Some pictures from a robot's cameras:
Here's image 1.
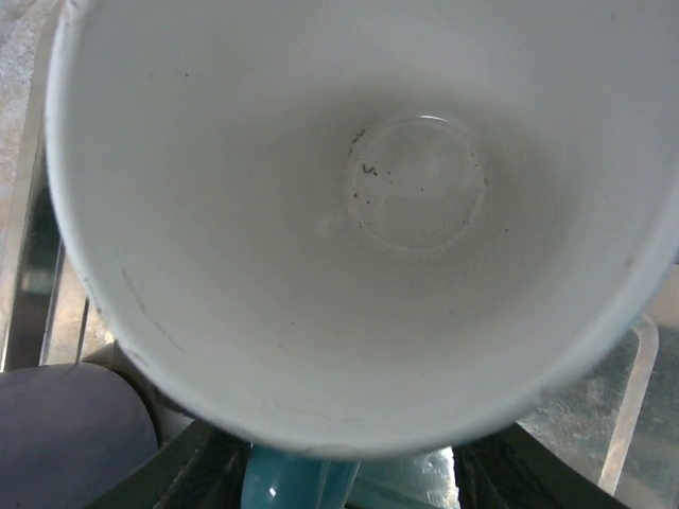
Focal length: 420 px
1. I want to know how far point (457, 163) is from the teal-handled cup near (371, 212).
1.3 inches.
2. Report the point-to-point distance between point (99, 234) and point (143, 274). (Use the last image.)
0.3 inches.
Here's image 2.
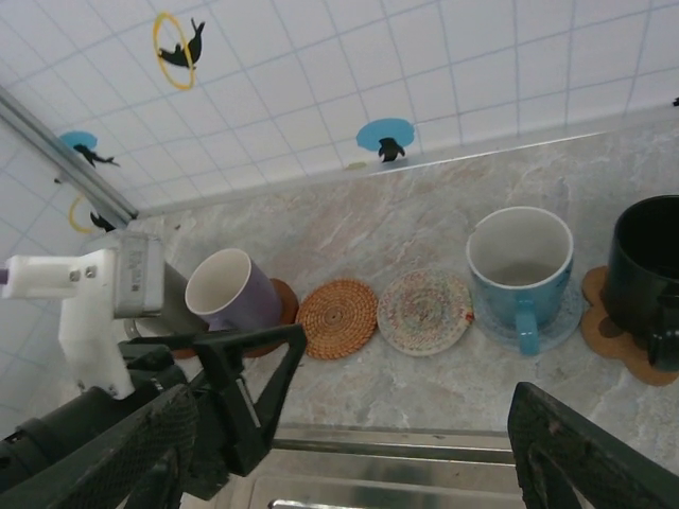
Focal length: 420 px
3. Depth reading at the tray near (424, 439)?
14.7 inches.
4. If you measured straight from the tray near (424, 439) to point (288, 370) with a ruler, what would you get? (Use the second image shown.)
7.7 inches.
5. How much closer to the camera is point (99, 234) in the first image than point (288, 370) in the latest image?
7.1 inches.
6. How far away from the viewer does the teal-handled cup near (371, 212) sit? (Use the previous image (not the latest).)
5.8 inches.
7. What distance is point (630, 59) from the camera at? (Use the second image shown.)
19.2 inches.
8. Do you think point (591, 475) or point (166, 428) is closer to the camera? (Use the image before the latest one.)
Point (591, 475).
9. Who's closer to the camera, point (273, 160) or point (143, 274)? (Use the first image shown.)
Point (143, 274).
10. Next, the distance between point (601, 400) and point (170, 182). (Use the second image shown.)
29.5 inches.
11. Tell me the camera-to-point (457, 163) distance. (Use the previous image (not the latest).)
5.5 inches.
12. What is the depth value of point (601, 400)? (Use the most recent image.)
13.7 inches.
